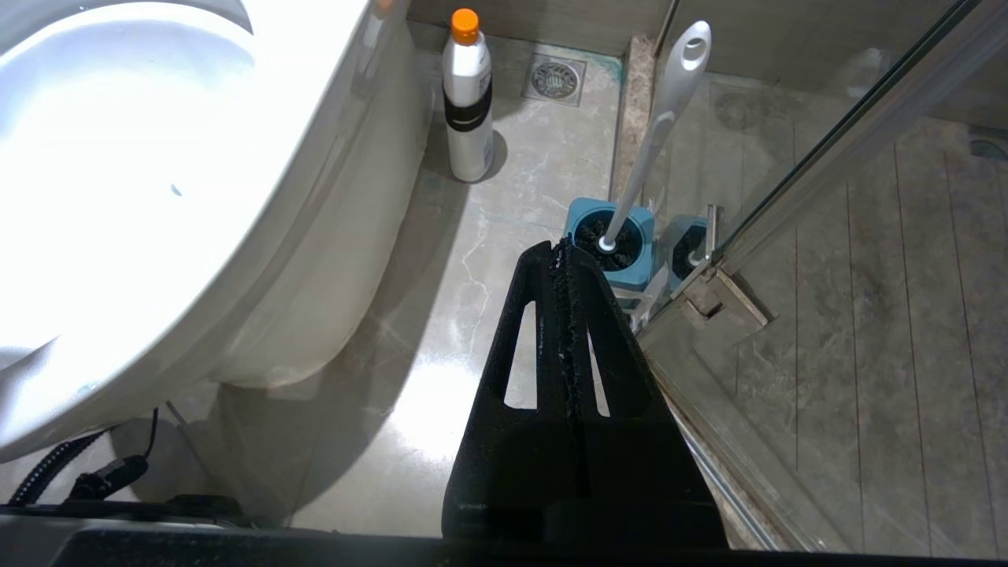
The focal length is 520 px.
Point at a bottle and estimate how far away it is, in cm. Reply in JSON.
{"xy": [466, 95], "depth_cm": 64.2}
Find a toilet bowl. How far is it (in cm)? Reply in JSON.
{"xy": [157, 157], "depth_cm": 49.7}
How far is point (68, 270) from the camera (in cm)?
44.3
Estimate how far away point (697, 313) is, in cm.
45.4
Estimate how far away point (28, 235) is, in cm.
44.3
